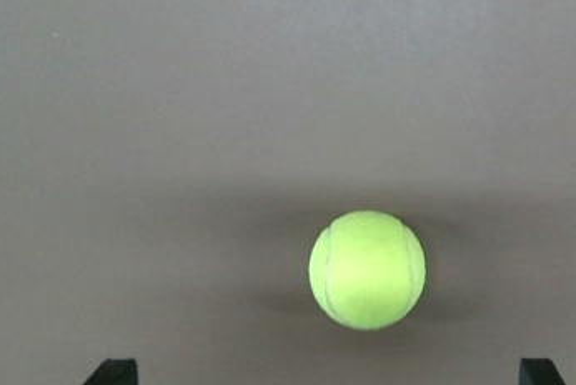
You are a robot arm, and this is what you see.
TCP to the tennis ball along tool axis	179 mm
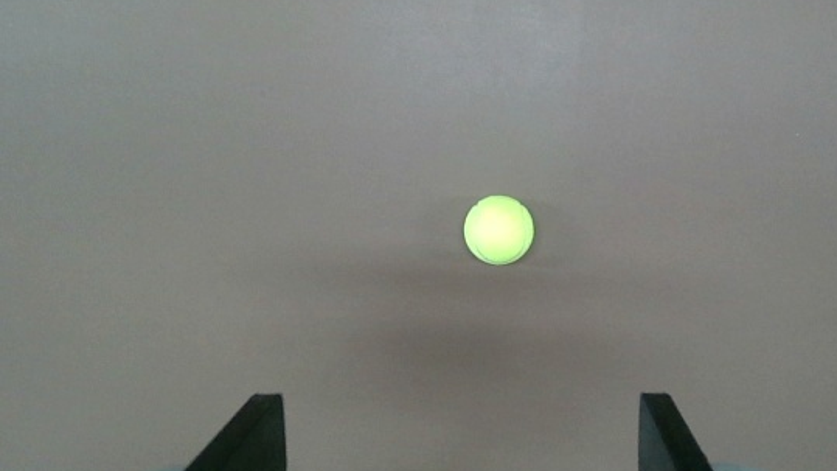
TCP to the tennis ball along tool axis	393 mm
